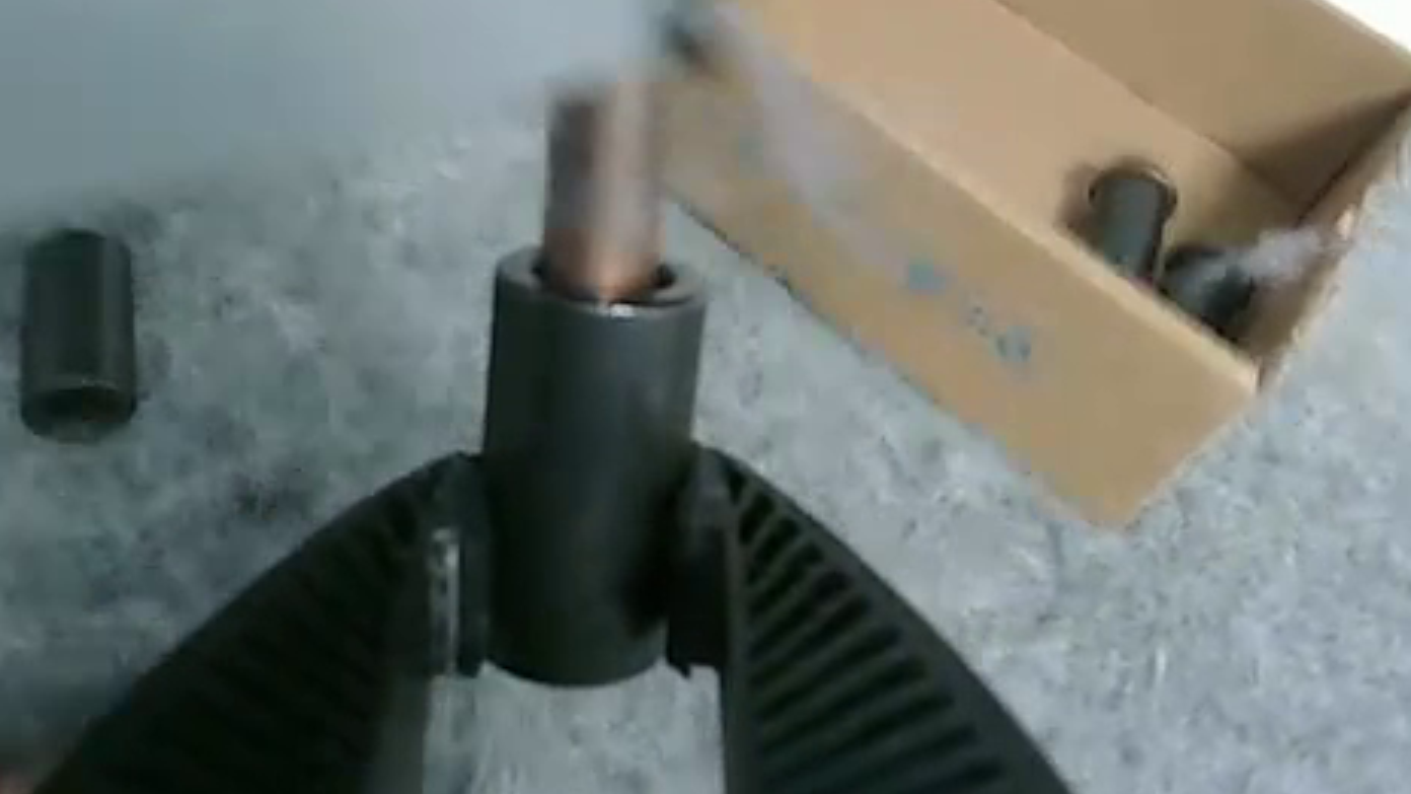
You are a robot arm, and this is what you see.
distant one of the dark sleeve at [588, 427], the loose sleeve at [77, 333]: The loose sleeve.
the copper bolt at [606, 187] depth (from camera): 10.5 cm.
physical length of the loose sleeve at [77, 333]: 3.8 cm.
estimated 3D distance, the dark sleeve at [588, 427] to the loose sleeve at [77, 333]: 15.1 cm.
